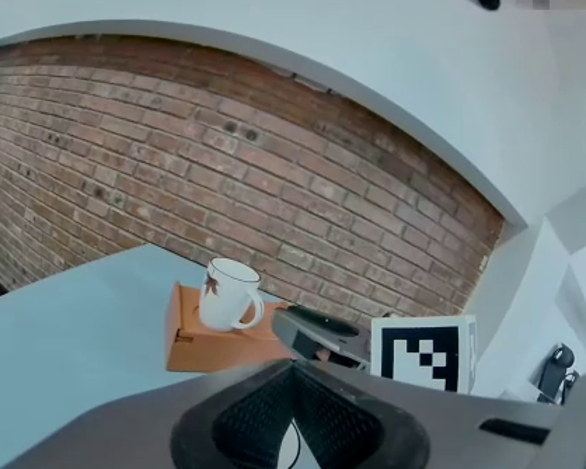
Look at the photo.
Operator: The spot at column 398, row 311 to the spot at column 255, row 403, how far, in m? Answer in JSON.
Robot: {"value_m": 0.784}
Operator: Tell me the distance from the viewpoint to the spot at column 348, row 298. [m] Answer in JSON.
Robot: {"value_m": 0.681}
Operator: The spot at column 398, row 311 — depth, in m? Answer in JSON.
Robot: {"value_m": 0.703}
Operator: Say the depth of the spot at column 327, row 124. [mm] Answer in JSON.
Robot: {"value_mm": 624}
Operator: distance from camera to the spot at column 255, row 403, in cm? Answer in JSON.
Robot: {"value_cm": 6.7}
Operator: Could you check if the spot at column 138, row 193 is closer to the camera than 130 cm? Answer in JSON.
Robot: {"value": true}
